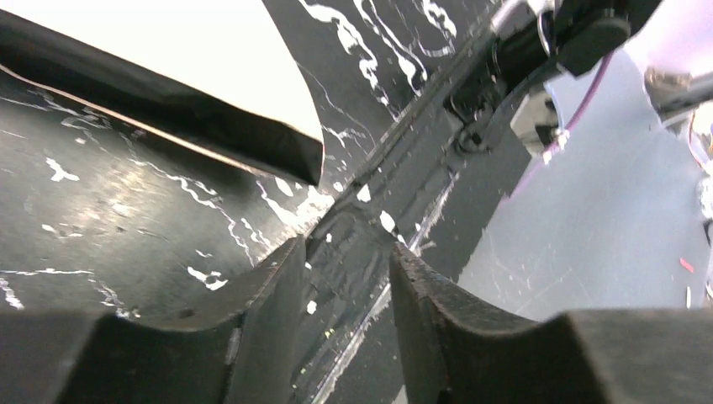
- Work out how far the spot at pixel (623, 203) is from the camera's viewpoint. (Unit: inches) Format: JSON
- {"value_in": 18.2}
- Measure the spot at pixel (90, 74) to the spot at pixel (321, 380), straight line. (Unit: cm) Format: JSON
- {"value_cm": 22.5}
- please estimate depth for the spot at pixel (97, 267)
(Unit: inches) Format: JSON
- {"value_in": 7.9}
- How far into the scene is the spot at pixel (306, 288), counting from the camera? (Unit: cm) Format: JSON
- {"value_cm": 25.4}
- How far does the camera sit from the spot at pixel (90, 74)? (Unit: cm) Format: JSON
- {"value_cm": 17.8}
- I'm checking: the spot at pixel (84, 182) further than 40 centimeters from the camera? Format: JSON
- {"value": false}
